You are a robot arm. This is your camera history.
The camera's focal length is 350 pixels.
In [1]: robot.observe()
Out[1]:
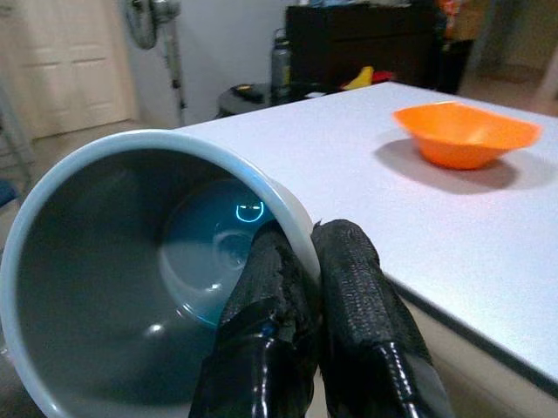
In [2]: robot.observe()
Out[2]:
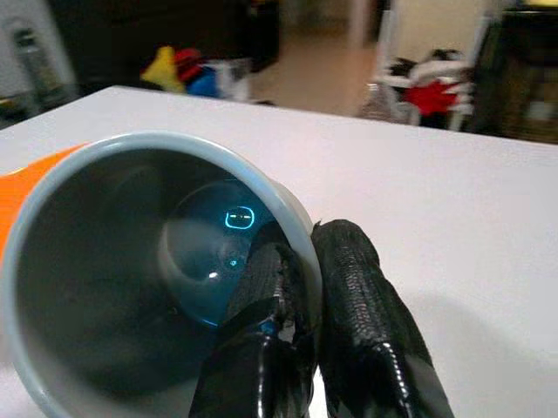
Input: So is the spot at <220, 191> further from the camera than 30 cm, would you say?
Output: Nope.
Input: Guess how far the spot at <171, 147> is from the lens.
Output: Around 7.5 cm.
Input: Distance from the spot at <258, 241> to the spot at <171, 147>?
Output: Around 2.8 cm.
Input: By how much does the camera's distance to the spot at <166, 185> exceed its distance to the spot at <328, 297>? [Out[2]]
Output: Around 6.1 cm.
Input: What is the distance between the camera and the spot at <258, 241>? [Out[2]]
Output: Around 7.9 cm.
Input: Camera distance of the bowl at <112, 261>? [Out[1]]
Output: Around 12.0 cm.
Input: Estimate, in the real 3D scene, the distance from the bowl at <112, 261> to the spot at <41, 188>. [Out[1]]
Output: Around 4.8 cm.
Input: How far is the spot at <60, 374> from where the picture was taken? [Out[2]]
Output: Around 8.4 cm.
